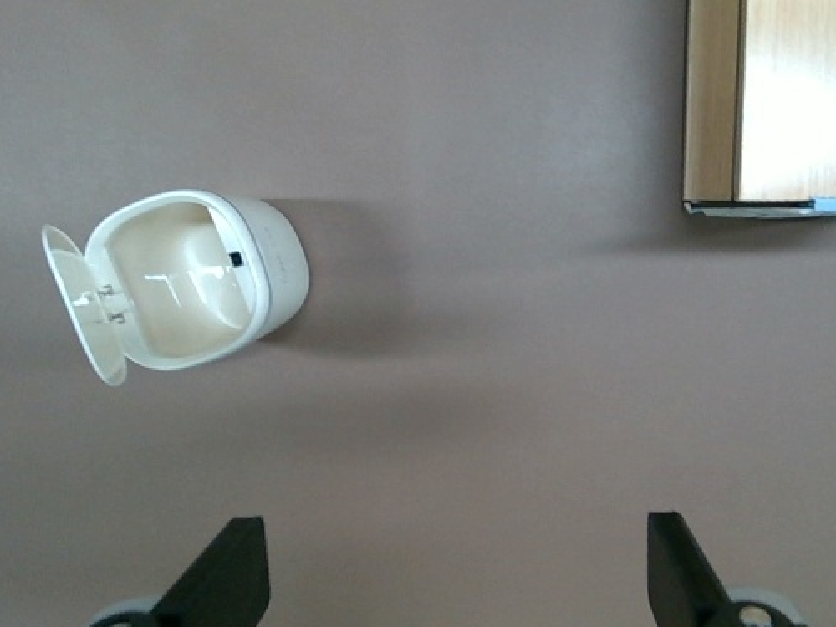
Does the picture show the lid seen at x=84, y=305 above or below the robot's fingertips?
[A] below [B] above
B
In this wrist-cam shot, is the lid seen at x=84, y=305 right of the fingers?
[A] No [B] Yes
A
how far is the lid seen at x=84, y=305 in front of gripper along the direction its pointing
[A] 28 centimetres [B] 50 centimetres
A
